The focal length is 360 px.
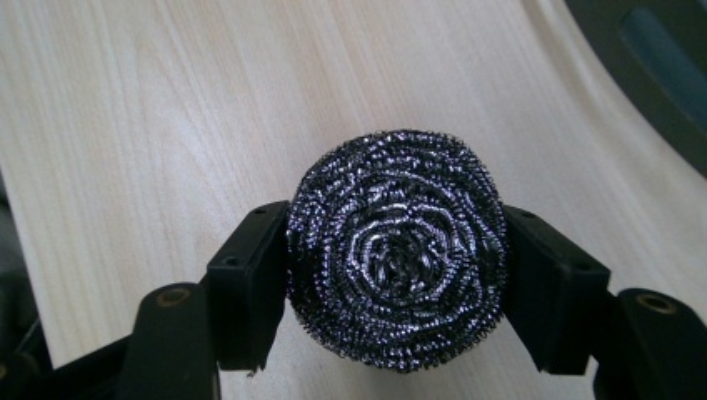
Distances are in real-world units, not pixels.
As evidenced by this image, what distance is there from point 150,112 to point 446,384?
153 millimetres

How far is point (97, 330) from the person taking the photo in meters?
0.136

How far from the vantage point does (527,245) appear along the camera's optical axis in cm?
7.4

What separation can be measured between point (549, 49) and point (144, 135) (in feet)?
0.535

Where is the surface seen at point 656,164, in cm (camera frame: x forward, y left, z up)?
(13.1, -11.1, 1.4)

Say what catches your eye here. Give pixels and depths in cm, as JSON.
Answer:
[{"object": "steel-wool scourer", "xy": [397, 257], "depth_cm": 6.7}]

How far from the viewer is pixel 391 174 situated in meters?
0.070

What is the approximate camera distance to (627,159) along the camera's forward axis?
0.434 feet

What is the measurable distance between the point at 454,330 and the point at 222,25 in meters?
0.145

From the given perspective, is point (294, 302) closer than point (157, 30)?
Yes

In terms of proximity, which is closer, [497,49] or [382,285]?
[382,285]

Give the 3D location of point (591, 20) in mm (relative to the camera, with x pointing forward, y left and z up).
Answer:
(133, -89, 67)

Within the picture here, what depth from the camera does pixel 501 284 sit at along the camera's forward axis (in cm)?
6.9

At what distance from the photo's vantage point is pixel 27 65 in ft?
0.492

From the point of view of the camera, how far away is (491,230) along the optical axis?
0.068 meters

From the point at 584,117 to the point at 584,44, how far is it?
0.096ft

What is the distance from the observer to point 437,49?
0.142 m

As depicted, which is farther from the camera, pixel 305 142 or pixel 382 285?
pixel 305 142
